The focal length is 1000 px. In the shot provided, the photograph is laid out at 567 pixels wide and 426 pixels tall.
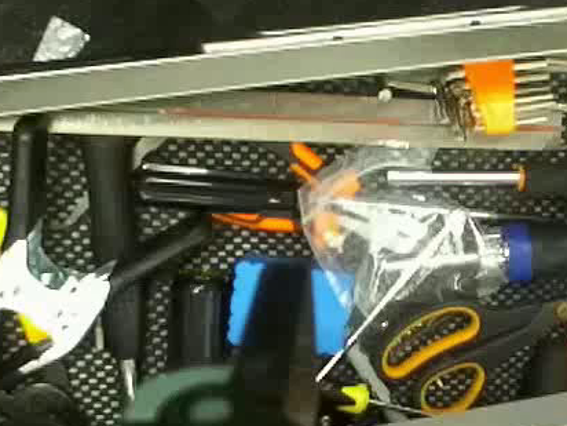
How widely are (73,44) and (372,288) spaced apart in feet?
2.84

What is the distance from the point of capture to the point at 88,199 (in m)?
0.55

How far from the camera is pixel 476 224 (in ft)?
1.82

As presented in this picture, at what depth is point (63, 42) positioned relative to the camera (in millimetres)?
1319

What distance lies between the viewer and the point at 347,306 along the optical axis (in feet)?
1.79

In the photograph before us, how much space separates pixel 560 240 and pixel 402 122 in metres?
0.11

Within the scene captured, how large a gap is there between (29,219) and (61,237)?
0.03m

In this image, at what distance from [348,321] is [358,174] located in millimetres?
82

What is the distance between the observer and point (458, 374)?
585mm

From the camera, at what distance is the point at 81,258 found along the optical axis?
0.56 meters

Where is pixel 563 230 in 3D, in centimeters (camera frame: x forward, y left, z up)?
(55.3, -15.8, -1.0)

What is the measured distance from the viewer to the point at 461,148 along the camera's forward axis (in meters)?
0.55

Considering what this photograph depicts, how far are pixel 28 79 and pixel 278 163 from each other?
129 millimetres

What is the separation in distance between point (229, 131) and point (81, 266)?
11.2 cm

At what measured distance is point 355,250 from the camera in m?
0.54

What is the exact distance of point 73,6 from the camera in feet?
4.28

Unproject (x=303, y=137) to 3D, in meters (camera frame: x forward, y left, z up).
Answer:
(0.532, -0.011, 0.039)

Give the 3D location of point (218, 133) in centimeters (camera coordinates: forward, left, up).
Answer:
(52.7, 3.2, 4.0)

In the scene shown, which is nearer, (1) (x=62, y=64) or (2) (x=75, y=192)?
(1) (x=62, y=64)
